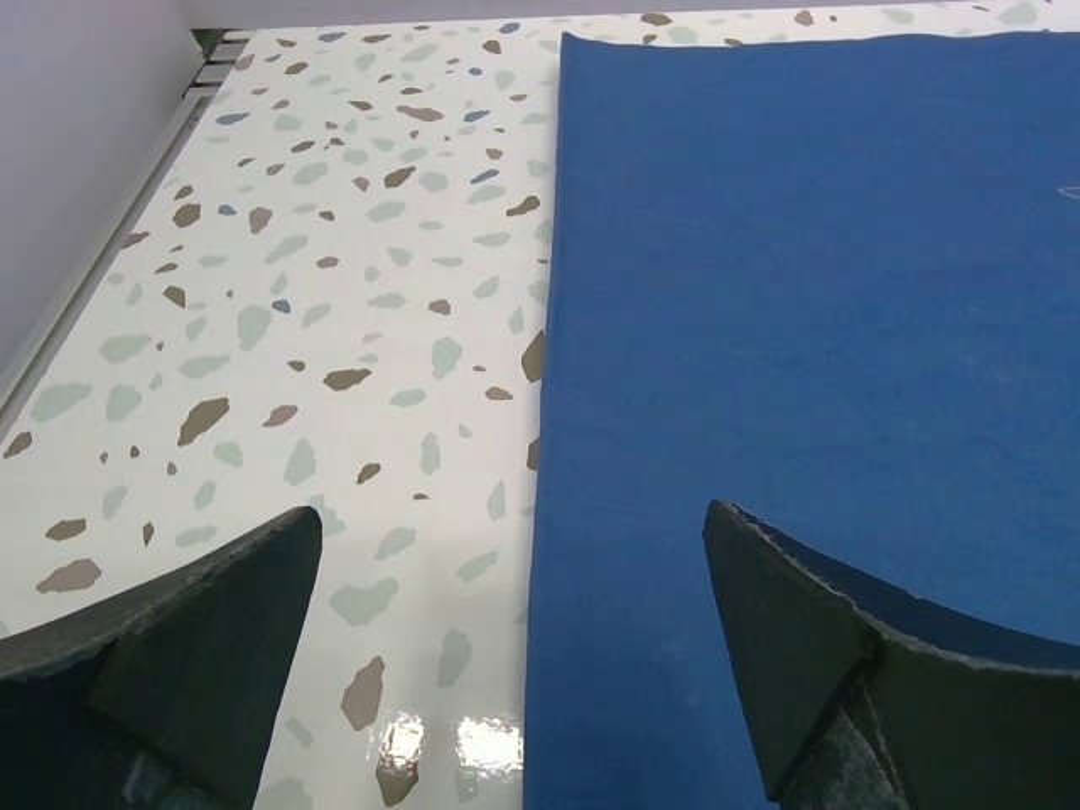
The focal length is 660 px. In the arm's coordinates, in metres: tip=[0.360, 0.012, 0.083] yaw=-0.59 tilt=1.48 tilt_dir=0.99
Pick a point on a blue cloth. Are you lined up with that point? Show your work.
Blue cloth: pixel (815, 304)
Where the gripper would land, going straight down: (542, 623)
Error right in the image ≈ 0.113 m
Error up in the image ≈ 0.128 m
Image right, in the arm's axes = (cos(yaw), sin(yaw)) = (cos(-0.59), sin(-0.59)) = (0.831, -0.556)
Image up, in the arm's axes = (-sin(yaw), cos(yaw)) = (0.556, 0.831)
Move = error right × image right + error up × image up = 0.113 × (0.831, -0.556) + 0.128 × (0.556, 0.831) = (0.165, 0.044) m
Goal = tip + move = (0.360, 0.012) + (0.165, 0.044) = (0.525, 0.056) m
Length of the move = √(0.165² + 0.044²) = 0.171 m
Lined up (within 0.02 m)? 0.171 ≥ 0.02, so no
